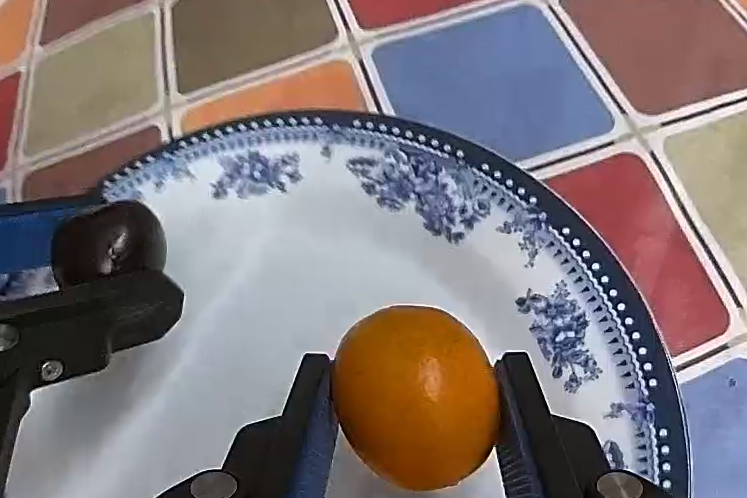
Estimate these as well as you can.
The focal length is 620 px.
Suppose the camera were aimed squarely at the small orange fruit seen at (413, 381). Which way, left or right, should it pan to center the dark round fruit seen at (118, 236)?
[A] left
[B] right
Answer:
[A]
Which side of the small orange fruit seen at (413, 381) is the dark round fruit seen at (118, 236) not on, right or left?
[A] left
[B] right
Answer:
[B]
